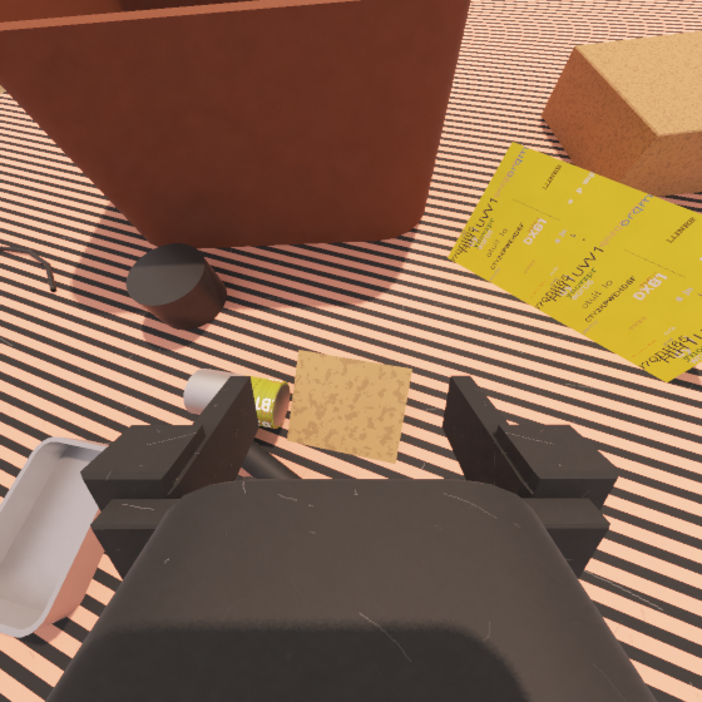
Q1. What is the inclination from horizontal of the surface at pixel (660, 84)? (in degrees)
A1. 0 degrees

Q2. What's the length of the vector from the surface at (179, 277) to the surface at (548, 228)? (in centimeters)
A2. 22.5 cm

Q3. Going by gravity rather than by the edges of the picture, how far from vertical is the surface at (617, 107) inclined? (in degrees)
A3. 0 degrees

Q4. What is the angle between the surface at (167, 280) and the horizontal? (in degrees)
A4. 0 degrees

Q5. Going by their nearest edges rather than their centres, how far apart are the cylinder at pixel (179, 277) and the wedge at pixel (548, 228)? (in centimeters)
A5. 16.5 cm

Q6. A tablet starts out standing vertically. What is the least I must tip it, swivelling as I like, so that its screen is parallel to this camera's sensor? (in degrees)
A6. 66 degrees

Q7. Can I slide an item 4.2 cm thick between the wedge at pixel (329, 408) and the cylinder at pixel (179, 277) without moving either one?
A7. Yes

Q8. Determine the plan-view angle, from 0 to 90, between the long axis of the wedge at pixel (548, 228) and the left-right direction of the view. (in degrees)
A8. 42 degrees

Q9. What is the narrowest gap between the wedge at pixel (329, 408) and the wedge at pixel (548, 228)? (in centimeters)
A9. 9.8 cm

